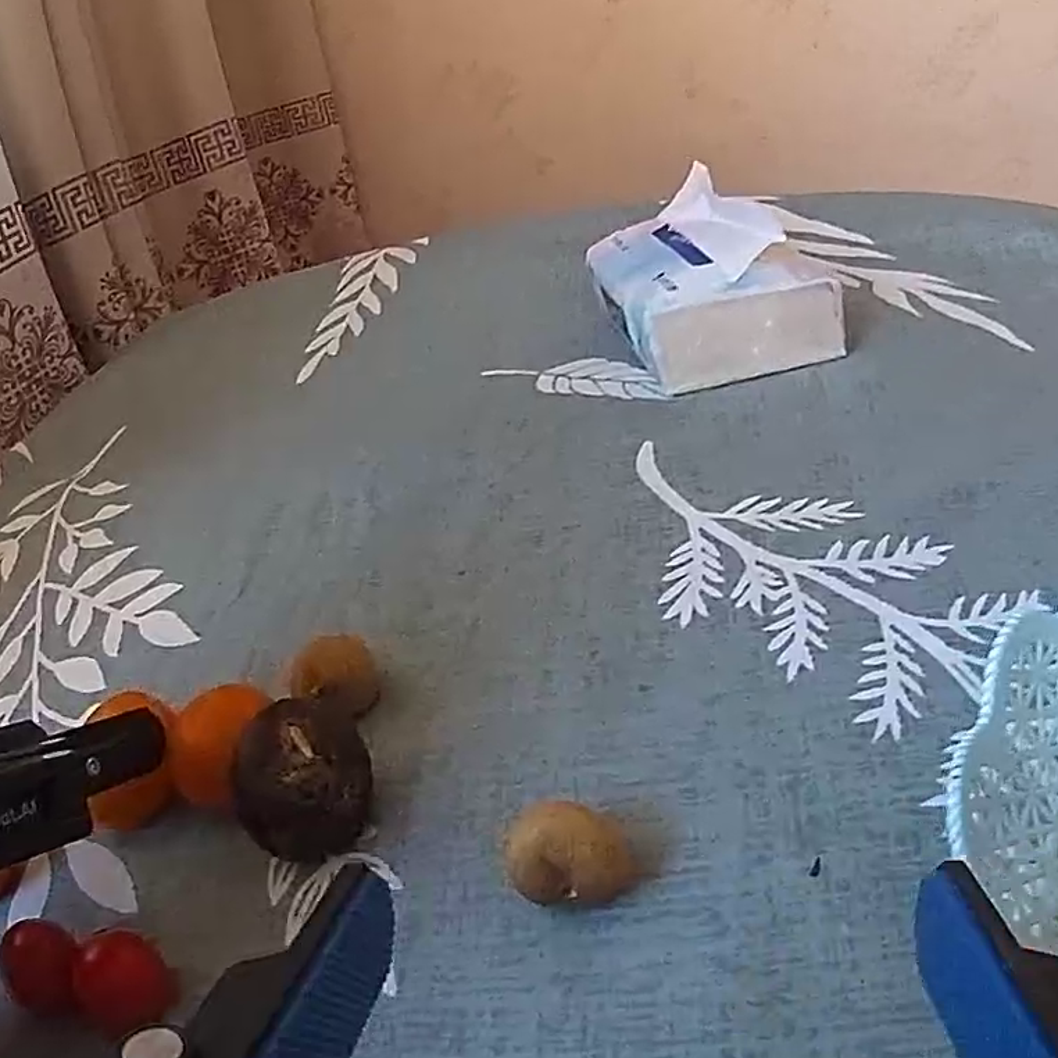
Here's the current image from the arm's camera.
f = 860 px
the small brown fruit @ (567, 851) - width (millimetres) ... 28
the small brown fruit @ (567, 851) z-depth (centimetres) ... 18
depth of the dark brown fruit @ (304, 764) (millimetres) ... 204
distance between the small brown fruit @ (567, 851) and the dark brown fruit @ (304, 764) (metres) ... 0.07
